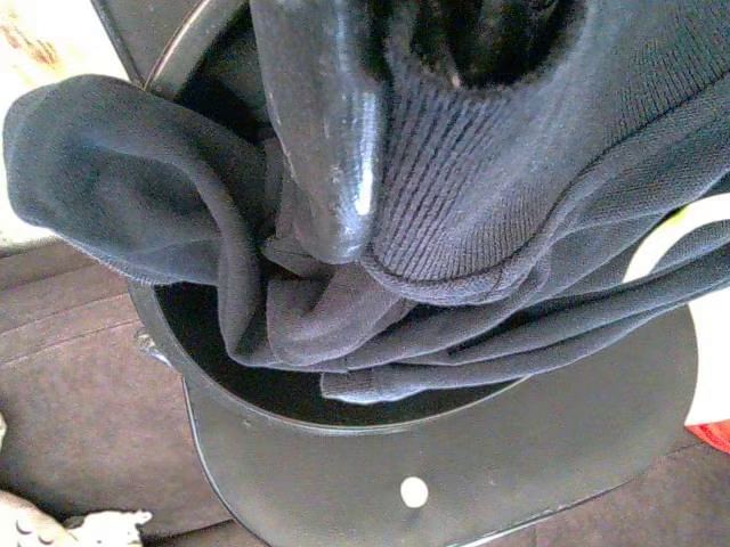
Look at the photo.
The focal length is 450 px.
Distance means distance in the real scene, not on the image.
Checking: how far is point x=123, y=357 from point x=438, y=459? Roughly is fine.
Just about 423 millimeters.
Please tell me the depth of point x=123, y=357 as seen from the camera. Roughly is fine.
Somewhere near 558 millimeters.
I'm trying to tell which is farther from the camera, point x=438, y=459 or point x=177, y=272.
Point x=438, y=459 is farther.
